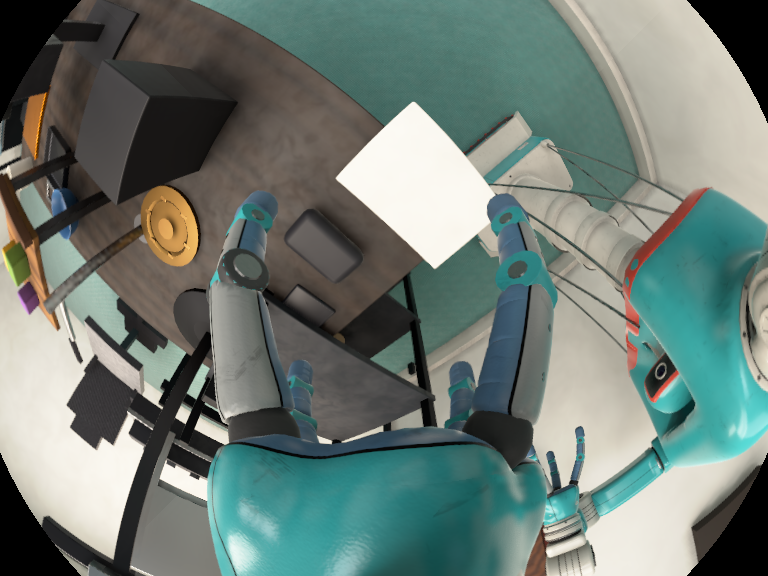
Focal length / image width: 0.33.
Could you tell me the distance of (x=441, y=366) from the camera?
1465 mm

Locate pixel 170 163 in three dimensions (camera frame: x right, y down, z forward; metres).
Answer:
(-0.230, -0.134, 0.178)

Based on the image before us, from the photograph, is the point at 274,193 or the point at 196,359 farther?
the point at 196,359

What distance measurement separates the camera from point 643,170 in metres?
0.781

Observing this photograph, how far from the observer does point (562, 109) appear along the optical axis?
0.739 meters

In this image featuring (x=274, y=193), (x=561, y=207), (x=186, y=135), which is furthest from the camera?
(x=561, y=207)

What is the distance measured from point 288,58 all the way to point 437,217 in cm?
27.3

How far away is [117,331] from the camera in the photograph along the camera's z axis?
1.509 metres

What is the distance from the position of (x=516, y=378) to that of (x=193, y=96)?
295mm

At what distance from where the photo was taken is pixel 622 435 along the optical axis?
1.626ft

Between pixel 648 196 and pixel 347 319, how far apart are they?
1741 millimetres

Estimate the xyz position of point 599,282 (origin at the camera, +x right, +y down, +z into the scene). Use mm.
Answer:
(1063, -27, 923)

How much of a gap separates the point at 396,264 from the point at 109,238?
58.7 cm

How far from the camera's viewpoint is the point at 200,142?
8.10 inches

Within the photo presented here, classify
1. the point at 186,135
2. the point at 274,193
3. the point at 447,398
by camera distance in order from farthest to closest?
1. the point at 447,398
2. the point at 274,193
3. the point at 186,135

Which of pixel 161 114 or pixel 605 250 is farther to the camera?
pixel 605 250

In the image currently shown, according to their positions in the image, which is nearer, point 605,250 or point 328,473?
point 328,473

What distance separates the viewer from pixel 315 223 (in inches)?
11.08

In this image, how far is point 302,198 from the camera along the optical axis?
289 mm

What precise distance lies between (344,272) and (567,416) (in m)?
1.037

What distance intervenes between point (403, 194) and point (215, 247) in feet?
0.935

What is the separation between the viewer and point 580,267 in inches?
41.71

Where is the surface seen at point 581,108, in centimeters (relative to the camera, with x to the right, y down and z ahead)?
(94.4, -85.8, 71.5)
